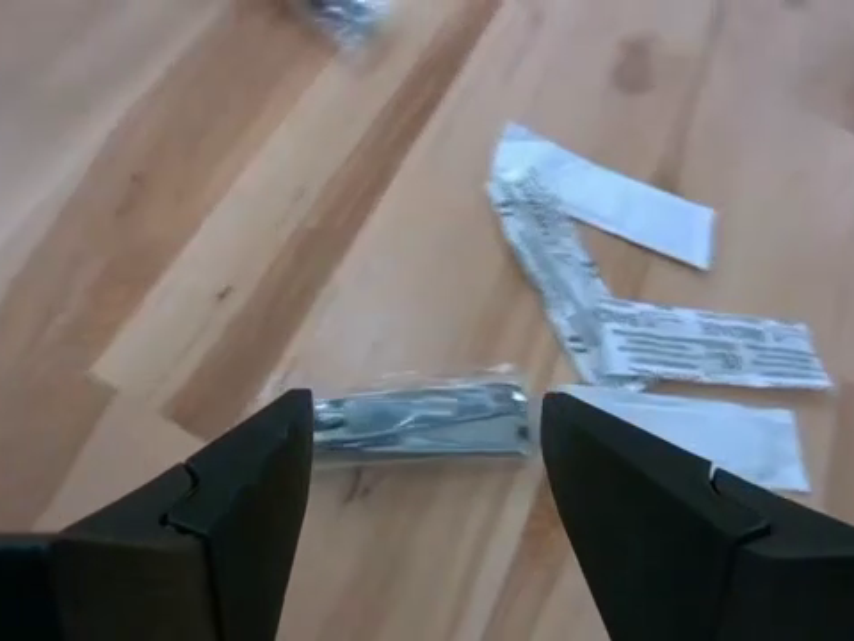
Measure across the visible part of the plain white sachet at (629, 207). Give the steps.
Physical size ≈ 9.1 cm
Edges: (497, 149), (710, 243)
Size in pixels = √((710 - 497)² + (243 - 149)²) = 233 px
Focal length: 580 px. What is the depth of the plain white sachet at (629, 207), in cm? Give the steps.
Distance = focal length × physical size / size in pixels = 580 × 9.1 / 233 = 22.7 cm
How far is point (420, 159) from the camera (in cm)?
20.9
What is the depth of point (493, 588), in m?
0.16
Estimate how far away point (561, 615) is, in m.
0.16
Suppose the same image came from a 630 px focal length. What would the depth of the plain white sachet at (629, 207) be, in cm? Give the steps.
Distance = focal length × physical size / size in pixels = 630 × 9.1 / 233 = 24.6 cm
